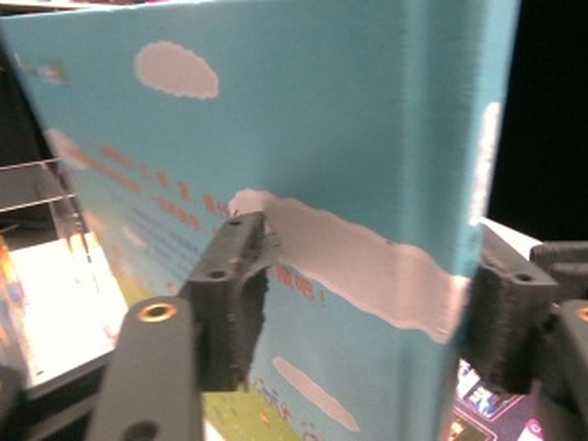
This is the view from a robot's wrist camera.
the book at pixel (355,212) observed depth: 3.8 in
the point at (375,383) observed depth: 3.8 in
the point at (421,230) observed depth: 3.4 in
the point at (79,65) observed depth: 7.3 in
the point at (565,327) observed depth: 2.5 in
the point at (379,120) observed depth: 3.2 in
